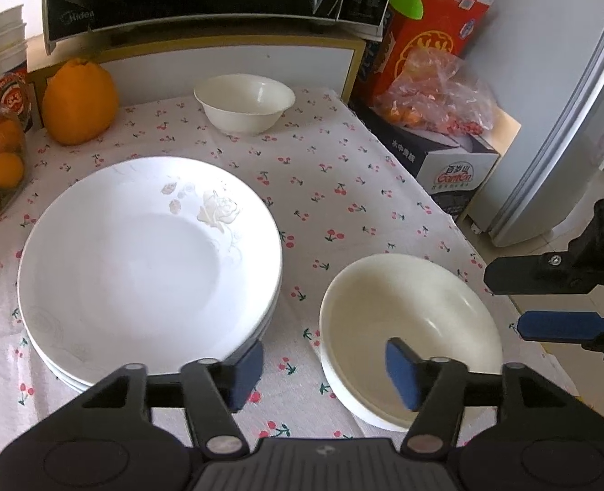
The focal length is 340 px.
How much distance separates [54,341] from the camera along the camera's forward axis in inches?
5.70

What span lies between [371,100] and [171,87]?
0.439 meters

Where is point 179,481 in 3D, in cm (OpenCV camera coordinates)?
(-2.3, 4.1, 4.7)

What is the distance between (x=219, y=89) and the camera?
14.80 inches

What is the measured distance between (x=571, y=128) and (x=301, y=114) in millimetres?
558

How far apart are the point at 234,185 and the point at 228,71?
288 mm

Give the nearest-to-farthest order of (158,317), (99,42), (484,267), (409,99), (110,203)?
(158,317) < (110,203) < (484,267) < (99,42) < (409,99)

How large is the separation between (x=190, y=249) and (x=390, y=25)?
23.72 inches

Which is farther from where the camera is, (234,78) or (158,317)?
(234,78)

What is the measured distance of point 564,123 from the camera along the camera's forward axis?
51.6 cm

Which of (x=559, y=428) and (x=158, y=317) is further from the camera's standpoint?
(x=158, y=317)

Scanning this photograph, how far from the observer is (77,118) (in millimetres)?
285

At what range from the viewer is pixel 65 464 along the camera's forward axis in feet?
0.144

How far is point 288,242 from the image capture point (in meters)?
0.274

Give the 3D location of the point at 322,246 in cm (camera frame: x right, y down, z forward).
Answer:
(1.6, 0.1, 27.8)

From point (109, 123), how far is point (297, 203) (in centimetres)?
24.6

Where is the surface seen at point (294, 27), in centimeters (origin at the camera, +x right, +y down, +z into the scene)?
(-1.7, -34.3, 45.6)

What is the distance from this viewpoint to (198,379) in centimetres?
8.7

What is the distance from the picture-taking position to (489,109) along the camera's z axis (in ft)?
1.922

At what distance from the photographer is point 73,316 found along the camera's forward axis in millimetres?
169

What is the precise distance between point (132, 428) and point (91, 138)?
1.194 ft

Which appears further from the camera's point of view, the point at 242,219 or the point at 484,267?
the point at 484,267

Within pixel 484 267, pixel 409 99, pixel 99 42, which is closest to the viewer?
pixel 484 267
